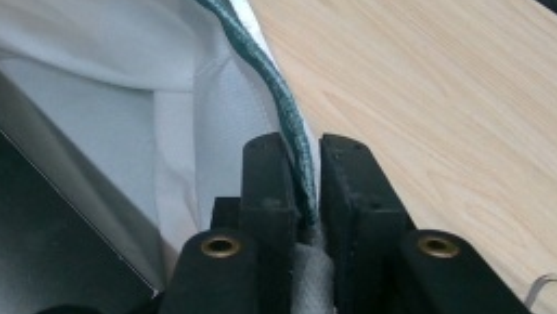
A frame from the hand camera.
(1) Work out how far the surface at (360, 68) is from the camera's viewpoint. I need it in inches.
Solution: around 11 inches
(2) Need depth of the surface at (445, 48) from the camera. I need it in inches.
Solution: around 12 inches
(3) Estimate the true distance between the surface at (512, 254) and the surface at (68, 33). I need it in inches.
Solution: around 10 inches
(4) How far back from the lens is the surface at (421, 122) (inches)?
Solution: around 11 inches
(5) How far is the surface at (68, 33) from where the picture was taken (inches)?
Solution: around 9 inches
